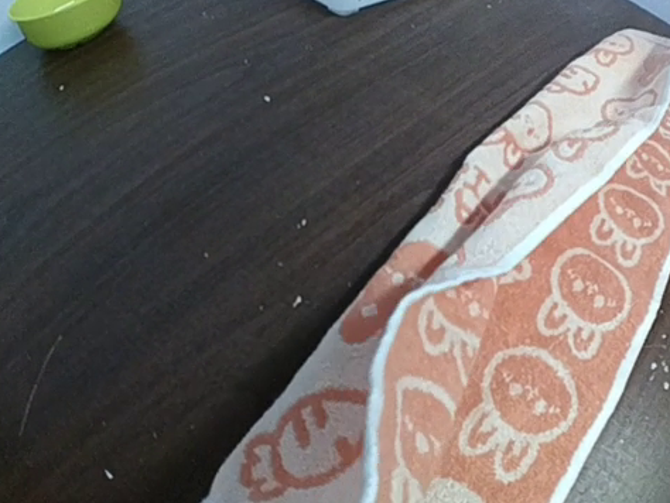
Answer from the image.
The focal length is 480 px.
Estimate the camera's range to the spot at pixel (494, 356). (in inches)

8.3 in

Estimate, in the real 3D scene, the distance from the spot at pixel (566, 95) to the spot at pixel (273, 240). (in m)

0.240 m

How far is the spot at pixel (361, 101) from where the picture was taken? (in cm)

31.8 cm

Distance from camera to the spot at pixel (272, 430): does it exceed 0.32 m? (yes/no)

no

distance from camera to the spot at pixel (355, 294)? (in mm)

233 mm

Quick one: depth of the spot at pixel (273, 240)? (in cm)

25.0 cm

